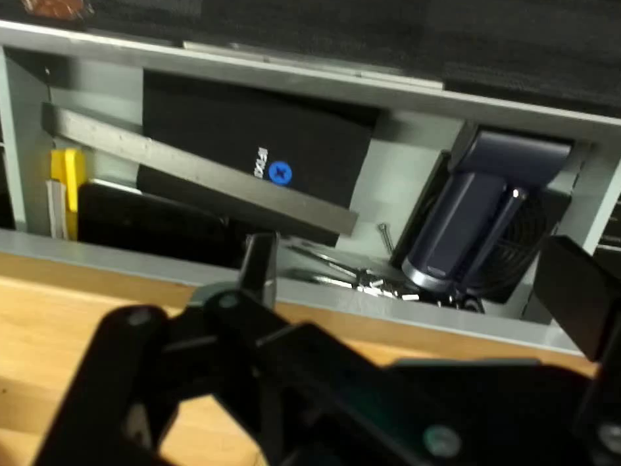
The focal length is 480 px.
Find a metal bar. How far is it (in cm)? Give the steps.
Location: (200, 170)
Edge pixels: (47, 116), (354, 225)
Size in pixels = √((354 − 47)² + (225 − 116)²) = 326 px
True size ≈ 30.9 cm
Distance from the camera = focal length × true size / size in pixels = 480 × 30.9 / 326 = 45.5 cm
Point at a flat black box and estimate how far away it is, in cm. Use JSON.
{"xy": [306, 124], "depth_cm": 43.4}
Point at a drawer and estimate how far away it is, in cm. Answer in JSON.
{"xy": [408, 157], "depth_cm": 46.3}
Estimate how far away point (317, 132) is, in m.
0.435
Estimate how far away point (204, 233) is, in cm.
48.4
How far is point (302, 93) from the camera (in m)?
0.378
